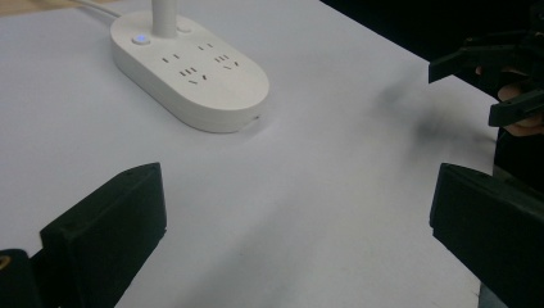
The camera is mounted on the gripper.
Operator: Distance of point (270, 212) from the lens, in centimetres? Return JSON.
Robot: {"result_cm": 22.1}
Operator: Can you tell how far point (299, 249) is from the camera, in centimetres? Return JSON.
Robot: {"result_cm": 20.8}
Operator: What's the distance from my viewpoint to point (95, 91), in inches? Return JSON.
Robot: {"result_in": 9.9}
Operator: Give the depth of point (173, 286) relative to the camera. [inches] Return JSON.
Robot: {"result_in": 6.7}
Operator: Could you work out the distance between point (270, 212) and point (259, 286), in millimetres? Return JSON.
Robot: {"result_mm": 57}
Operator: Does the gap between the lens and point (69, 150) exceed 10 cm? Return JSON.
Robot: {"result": true}
